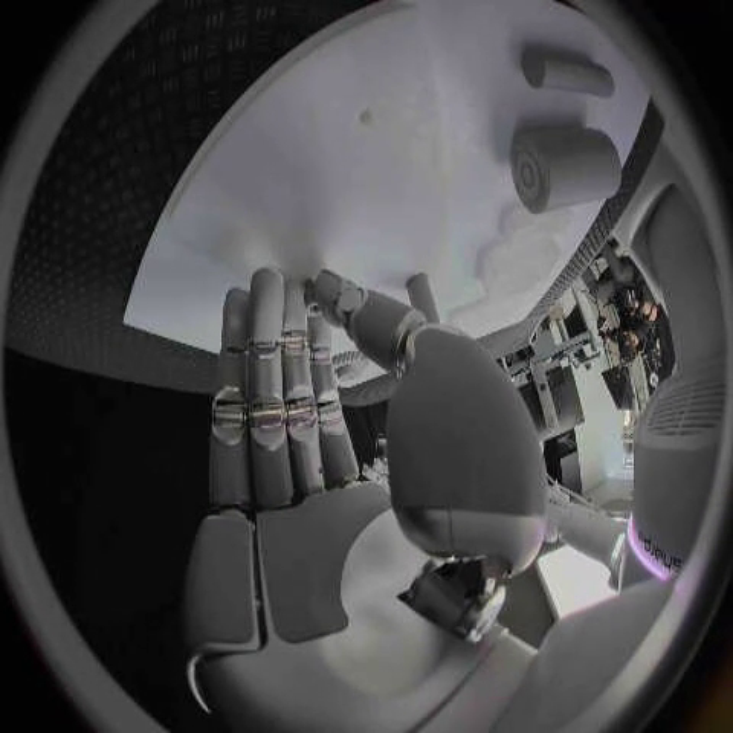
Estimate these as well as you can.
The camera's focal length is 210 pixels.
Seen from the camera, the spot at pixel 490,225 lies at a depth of 116 mm.
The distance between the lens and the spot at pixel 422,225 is 110 mm.
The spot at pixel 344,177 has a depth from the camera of 77 mm.
